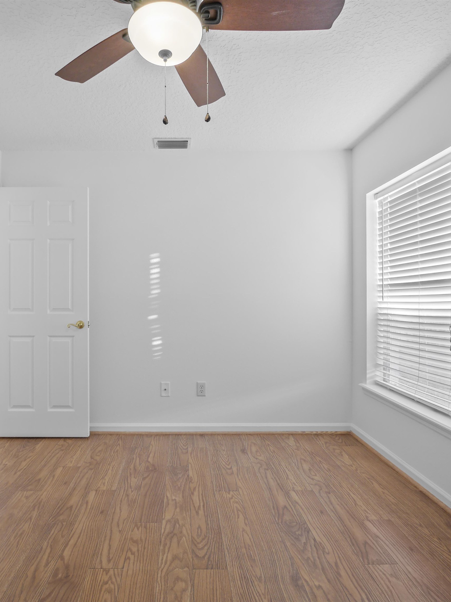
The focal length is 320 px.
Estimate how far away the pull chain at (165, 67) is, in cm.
115.0
